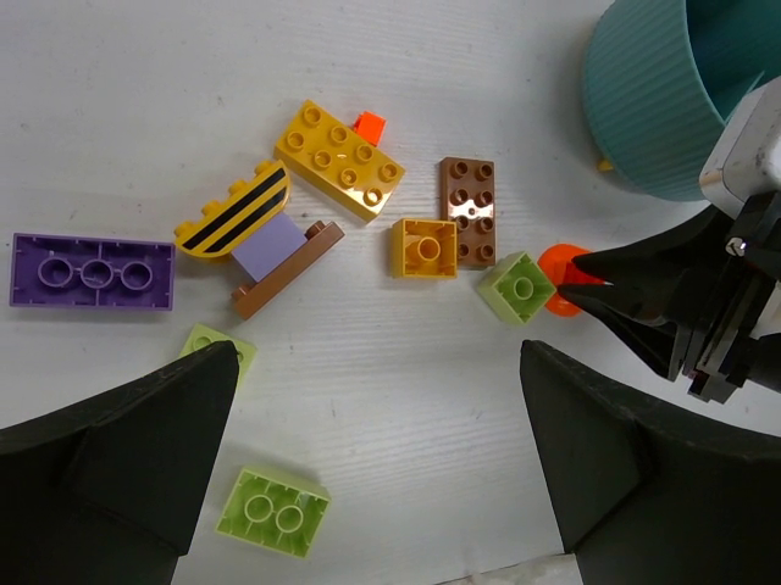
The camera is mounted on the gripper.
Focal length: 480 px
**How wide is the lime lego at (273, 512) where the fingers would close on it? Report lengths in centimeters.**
It's about 4.6 cm across.

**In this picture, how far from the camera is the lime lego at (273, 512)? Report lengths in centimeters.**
Depth: 23.3 cm.

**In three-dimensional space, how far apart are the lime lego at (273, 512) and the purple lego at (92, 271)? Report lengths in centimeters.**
14.2 cm

